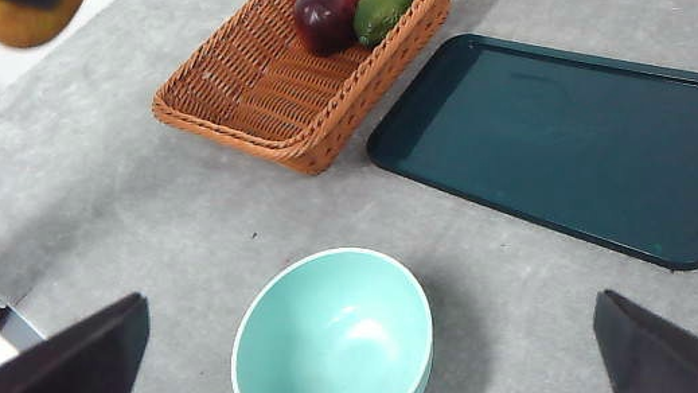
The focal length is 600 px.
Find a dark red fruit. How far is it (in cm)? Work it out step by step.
Pixel: (323, 18)
Opposite edges: (295, 22), (353, 20)
Apparent size = sqrt((353 - 295)^2 + (22 - 20)^2) = 58 px
Actual size ≈ 5.4 cm
Distance from the camera = focal length * actual size / apparent size = 600 * 5.4 / 58 = 55.9 cm
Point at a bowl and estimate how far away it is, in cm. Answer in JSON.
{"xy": [331, 349], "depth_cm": 38.8}
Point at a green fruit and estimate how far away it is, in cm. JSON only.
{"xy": [388, 6], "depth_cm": 53.4}
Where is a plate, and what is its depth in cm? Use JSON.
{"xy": [576, 147], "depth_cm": 44.3}
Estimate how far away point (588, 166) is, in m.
0.429
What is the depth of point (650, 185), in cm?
40.6
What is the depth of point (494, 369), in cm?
36.2
